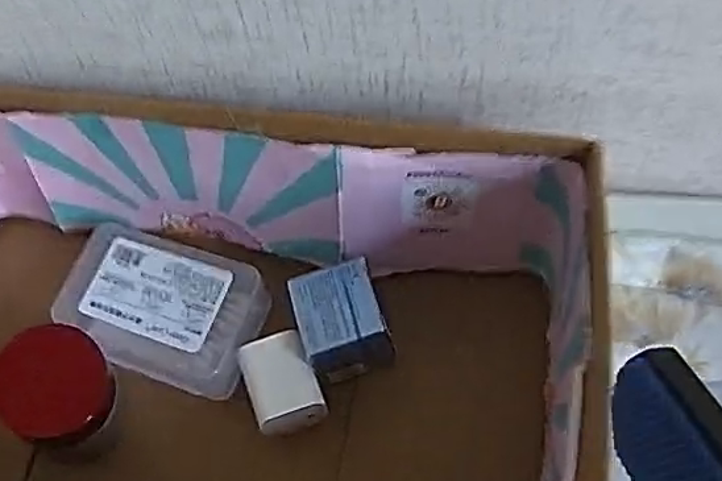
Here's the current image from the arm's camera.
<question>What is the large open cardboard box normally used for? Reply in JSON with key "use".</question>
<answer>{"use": "holding or storing items"}</answer>
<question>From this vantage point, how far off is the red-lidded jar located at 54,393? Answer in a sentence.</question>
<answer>I'd estimate 319 mm.</answer>
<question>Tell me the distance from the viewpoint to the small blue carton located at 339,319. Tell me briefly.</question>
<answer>Approximately 328 mm.</answer>
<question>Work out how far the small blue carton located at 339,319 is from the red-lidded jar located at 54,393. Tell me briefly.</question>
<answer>~123 mm</answer>
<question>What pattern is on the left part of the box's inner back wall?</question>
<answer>It has pink and teal rays spreading out like a sunburst.</answer>
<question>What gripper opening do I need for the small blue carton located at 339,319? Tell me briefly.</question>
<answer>The small blue carton located at 339,319: about 36 mm.</answer>
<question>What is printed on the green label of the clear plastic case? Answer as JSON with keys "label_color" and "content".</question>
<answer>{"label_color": "white, not green", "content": "dark printed text and codes, too blurry to read"}</answer>
